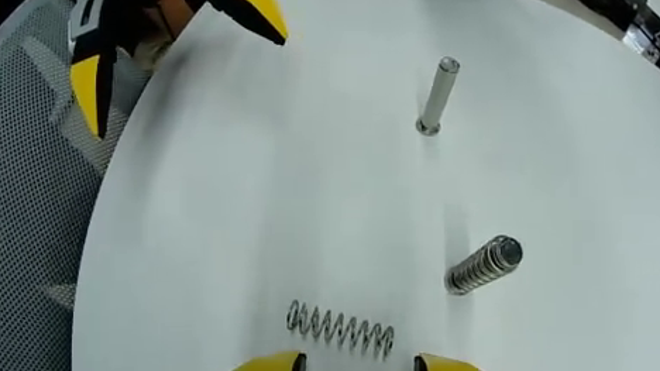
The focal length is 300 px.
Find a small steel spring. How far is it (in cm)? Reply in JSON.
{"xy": [312, 323], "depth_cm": 14.5}
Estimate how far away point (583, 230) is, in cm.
17.2
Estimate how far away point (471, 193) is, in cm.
17.7
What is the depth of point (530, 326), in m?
0.147
